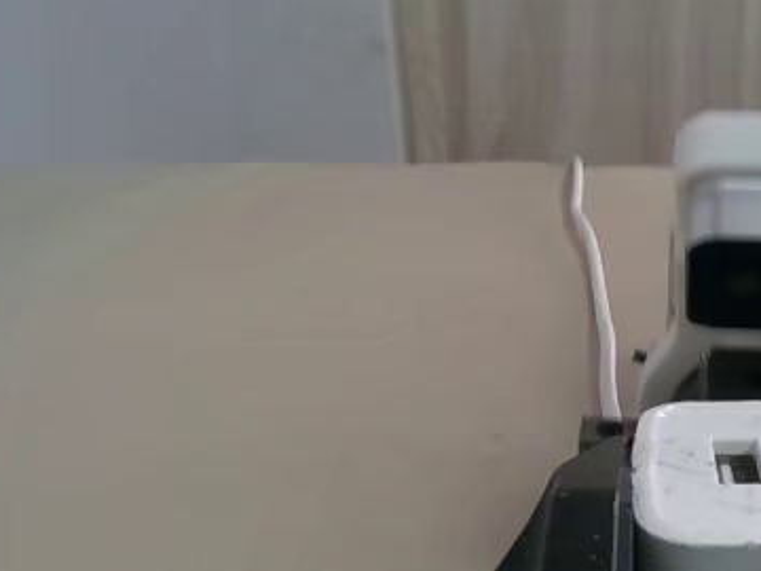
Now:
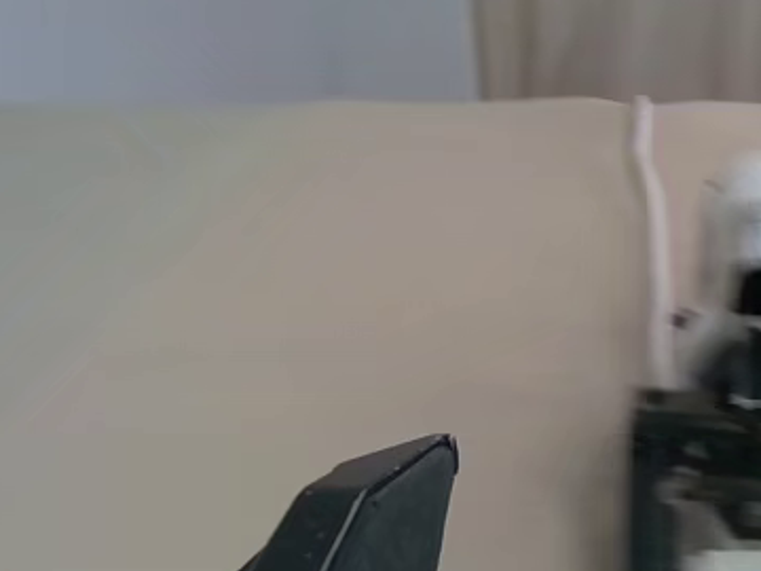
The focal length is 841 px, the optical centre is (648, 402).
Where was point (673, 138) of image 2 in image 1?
[608, 199]
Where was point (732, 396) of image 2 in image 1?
hidden
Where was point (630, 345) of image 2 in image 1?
[572, 395]
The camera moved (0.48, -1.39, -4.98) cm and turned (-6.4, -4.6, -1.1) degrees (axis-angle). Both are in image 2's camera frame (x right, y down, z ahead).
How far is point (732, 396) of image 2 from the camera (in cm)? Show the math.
Same point in image 1: hidden, so can't triangulate
Estimated depth ~ 25.0 cm
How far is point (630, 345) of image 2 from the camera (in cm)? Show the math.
Same point in image 1: (572, 395)
Lens distortion: small
Without the rotation = (572, 395) rotated by (6.4, 4.6, 1.1) degrees = (641, 300)
Parallax in y = 300 - 345 = -45 px
Pixels from centre = 300 - 402 = -102 px
Depth = (focal length * move down - pixels from centre * move ahead) / parallax = (841 * (-1.39) - (-102) * (-4.98)) / (-45) = (-1168.99 - 507.96) / (-45) = -1676.95 / (-45) = 37.3 cm
